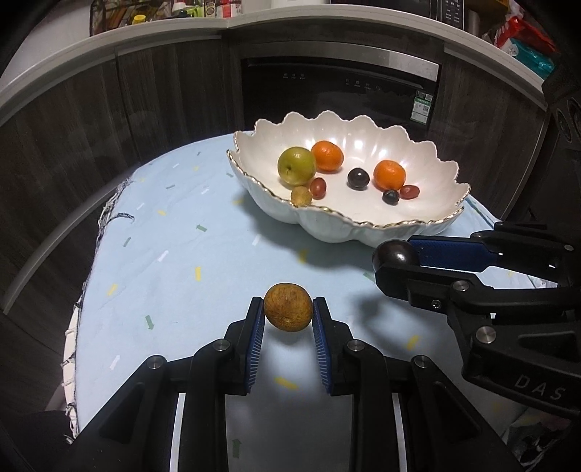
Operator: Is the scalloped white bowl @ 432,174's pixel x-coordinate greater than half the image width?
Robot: Yes.
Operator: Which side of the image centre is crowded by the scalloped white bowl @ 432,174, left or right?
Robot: Right.
